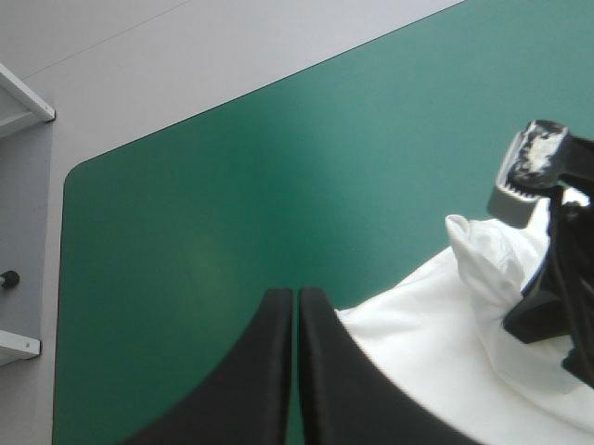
<question>How far is pixel (159, 209) from where the picture was taken? A rough figure will do. Say it as you would aloud.</question>
<answer>Sixty-three centimetres.</answer>
<question>Give me the range from the camera to pixel (141, 35). A rough figure will do. Say it as you would aloud.</question>
<answer>Two hundred twenty-seven centimetres.</answer>
<question>Could you tell me how far apart pixel (108, 98) and pixel (258, 158) really are? A rough figure will do. Say it as you would aloud.</question>
<answer>One hundred seventy-four centimetres.</answer>
<question>Please tell me the depth of pixel (38, 113) as seen from the camera. A rough figure will do. Say it as you would aloud.</question>
<answer>Two hundred sixteen centimetres.</answer>
<question>What's the depth of pixel (258, 158) in this frame? A rough figure will do. Say it as you would aloud.</question>
<answer>Sixty-two centimetres.</answer>
